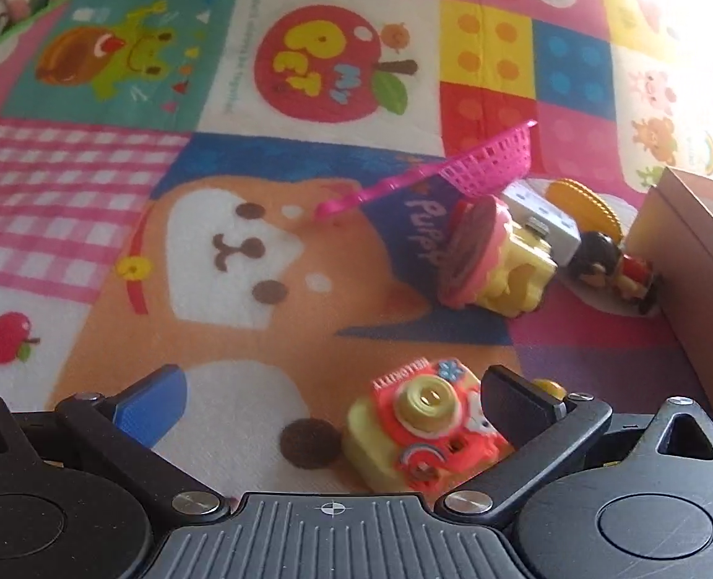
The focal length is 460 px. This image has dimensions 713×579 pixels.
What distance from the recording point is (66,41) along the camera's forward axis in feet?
1.132

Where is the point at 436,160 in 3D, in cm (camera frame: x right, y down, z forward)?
(6.4, -10.0, 35.0)

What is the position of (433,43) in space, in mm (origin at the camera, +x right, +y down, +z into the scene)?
(76, -231, 390)

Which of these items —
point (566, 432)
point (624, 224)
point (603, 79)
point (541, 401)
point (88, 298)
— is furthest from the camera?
point (603, 79)

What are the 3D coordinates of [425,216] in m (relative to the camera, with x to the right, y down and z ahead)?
(0.043, -0.045, 0.282)

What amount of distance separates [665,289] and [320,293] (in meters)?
0.212

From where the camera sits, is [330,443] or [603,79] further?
[603,79]

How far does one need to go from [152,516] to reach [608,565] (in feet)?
0.221

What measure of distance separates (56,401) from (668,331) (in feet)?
1.043

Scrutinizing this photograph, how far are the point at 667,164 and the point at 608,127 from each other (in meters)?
0.091

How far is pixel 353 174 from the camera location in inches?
11.97

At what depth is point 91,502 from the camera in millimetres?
56

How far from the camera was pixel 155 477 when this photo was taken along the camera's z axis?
0.067 meters

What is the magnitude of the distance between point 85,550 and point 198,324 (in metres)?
0.156

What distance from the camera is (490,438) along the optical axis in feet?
0.490

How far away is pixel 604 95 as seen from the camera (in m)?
0.406

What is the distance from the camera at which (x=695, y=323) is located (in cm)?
21.4

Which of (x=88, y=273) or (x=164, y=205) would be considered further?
(x=164, y=205)

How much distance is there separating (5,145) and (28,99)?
6.0 centimetres

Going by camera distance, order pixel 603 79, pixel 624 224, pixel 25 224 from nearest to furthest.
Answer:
1. pixel 25 224
2. pixel 624 224
3. pixel 603 79

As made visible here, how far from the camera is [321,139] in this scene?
35.1 centimetres

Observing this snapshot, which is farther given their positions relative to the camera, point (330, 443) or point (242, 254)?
point (242, 254)

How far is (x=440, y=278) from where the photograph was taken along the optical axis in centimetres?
23.5
